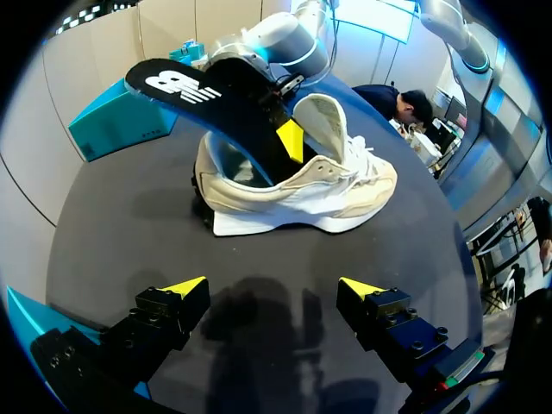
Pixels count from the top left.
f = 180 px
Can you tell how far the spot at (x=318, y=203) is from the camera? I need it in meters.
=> 0.196 m.
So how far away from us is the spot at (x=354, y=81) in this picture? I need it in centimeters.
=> Depth: 166.6 cm.
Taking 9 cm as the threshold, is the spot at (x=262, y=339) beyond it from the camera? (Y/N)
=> Y.
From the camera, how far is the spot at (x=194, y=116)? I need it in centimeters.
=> Approximately 9.7 cm.
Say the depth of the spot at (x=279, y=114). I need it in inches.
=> About 7.0 in.
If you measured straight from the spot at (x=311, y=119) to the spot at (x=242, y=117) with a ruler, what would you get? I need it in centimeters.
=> 7.6 cm or so.
